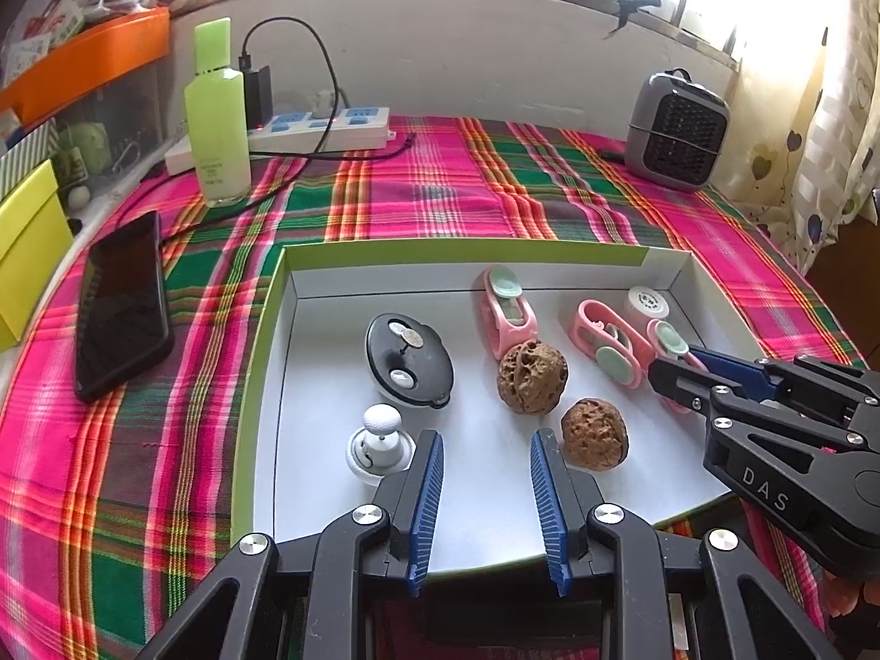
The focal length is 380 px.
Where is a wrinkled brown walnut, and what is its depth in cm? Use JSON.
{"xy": [532, 377], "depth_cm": 14.8}
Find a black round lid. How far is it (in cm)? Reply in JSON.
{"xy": [418, 377], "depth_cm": 15.1}
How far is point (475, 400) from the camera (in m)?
0.166
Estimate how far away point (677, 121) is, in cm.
32.7
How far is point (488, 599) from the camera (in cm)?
9.6
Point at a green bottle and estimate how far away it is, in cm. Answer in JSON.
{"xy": [215, 97], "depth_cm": 17.9}
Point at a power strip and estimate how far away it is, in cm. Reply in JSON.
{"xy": [360, 127], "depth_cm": 31.1}
